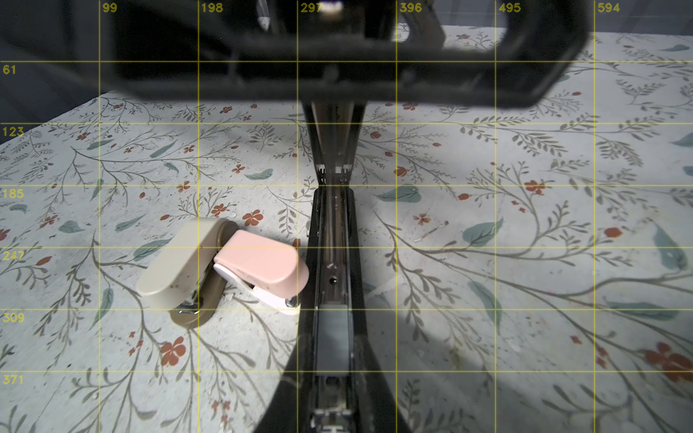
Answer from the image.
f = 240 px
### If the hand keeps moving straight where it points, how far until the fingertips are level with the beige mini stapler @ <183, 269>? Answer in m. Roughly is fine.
0.05

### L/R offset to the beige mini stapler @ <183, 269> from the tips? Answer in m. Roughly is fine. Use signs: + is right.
-0.08

